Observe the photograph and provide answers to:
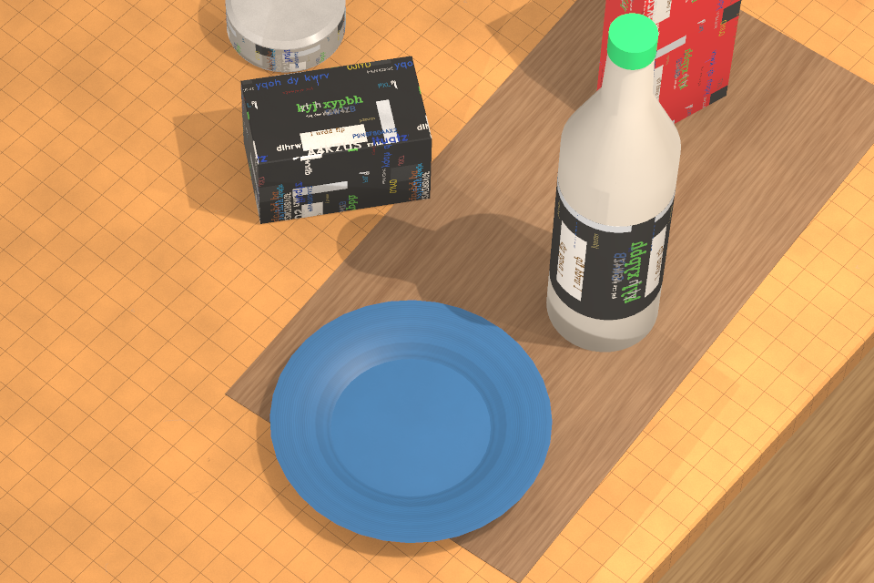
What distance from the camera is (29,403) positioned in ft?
7.135

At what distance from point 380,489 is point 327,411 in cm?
6.8

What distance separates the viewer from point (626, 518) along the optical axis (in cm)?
213.6

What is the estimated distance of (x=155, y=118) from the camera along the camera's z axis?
2.303m

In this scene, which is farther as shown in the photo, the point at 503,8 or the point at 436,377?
the point at 503,8

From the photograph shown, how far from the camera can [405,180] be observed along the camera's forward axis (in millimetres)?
2245

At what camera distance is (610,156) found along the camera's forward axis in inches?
80.11

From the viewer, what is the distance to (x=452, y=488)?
213.9cm

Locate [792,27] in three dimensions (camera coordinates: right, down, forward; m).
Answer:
(0.255, -0.189, 2.359)

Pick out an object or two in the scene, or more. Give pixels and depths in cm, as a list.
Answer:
- plate (411, 421): 216.7 cm

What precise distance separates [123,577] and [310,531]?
0.124m

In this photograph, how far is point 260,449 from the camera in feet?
7.083

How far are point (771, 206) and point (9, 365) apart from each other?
1.753 ft

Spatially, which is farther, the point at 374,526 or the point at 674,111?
the point at 674,111

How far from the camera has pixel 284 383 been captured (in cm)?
216.9

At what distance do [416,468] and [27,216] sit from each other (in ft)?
1.095

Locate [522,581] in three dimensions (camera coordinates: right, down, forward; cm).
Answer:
(5.5, 18.6, 210.9)
